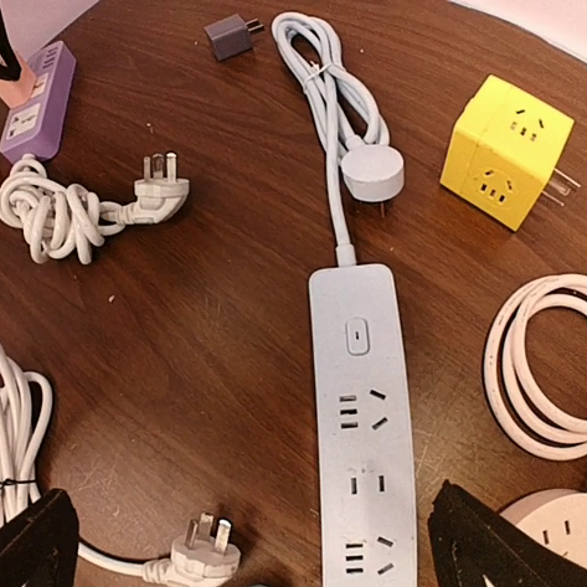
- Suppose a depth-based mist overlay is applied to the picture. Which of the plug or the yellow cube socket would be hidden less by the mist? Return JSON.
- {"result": "the yellow cube socket"}
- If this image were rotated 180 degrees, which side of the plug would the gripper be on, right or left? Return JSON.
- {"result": "left"}
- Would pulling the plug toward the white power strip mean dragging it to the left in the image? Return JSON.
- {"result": "no"}
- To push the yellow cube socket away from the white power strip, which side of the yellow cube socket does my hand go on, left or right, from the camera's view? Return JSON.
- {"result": "left"}
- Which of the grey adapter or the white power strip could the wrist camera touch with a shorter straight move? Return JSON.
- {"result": "the white power strip"}
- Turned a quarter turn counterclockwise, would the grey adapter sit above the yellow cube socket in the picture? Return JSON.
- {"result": "no"}
